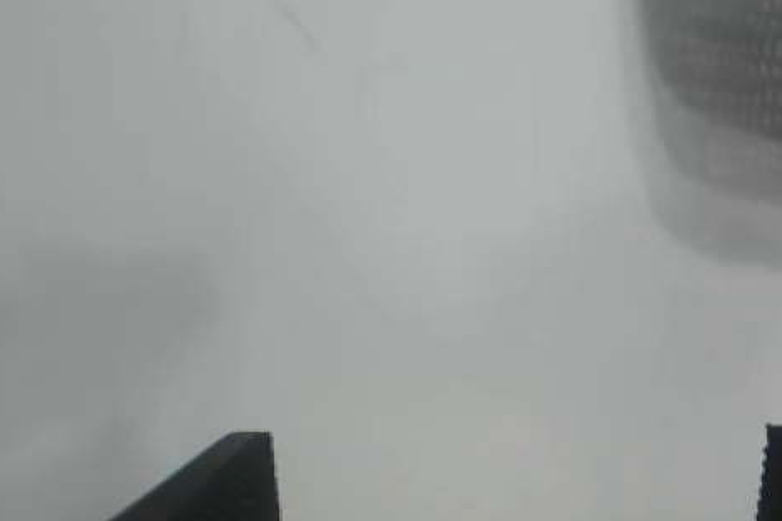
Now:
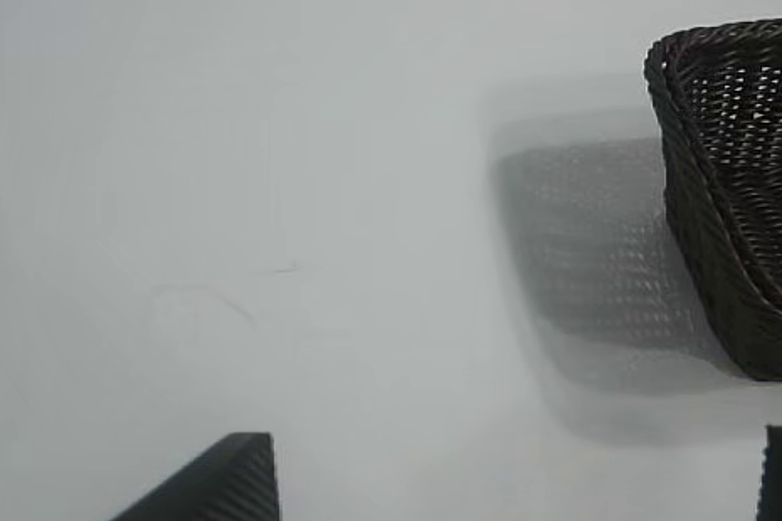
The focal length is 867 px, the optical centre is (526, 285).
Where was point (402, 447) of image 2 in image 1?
[475, 229]
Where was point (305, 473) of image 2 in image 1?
[360, 243]
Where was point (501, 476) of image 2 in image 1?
[586, 281]
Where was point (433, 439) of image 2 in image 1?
[511, 224]
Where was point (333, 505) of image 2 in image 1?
[390, 287]
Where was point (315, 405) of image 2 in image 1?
[377, 161]
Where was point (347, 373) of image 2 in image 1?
[417, 124]
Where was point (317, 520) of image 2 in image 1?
[370, 302]
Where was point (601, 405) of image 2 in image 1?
[716, 209]
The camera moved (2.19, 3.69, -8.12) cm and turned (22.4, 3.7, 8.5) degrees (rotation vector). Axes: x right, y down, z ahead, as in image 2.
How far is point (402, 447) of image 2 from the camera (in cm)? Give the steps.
Match in image 1: (475, 229)
Lens distortion: small
Without the rotation = (475, 229) rotated by (-22.4, -3.7, -8.5) degrees = (432, 591)
Shift in y = 591 - 447 = 144 px
Pixels from centre = 591 - 285 = 306 px
Depth = (focal length · move down - pixels from centre · move ahead) / shift = (867 · 3.69 - 306 · (-8.12)) / 144 = (3199.23 - (-2484.72)) / 144 = 5683.95 / 144 = 39.5 cm
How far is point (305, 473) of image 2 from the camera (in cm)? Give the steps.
Match in image 1: (360, 243)
Lens distortion: small
Without the rotation = (360, 243) rotated by (-22.4, -3.7, -8.5) degrees = (309, 628)
Shift in y = 628 - 473 = 155 px
Pixels from centre = 628 - 285 = 343 px
Depth = (focal length · move down - pixels from centre · move ahead) / shift = (867 · 3.69 - 343 · (-8.12)) / 155 = (3199.23 - (-2785.16)) / 155 = 5984.39 / 155 = 38.6 cm
